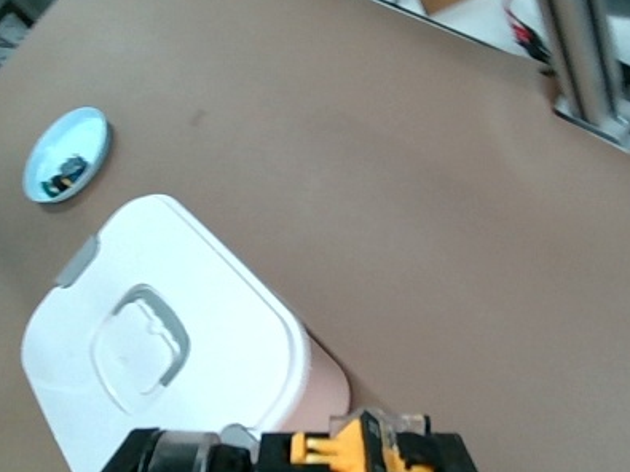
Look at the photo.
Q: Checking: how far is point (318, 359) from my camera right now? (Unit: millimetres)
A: I'd estimate 578 millimetres.
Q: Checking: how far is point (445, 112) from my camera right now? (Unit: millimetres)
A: I'd estimate 715 millimetres.
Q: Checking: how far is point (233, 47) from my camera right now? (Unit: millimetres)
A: I'd estimate 985 millimetres.
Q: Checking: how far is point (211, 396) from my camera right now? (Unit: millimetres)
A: I'd estimate 522 millimetres.
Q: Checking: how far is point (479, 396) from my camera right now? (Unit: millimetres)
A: I'd estimate 553 millimetres.
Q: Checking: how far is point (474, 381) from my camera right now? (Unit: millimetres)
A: I'd estimate 561 millimetres.
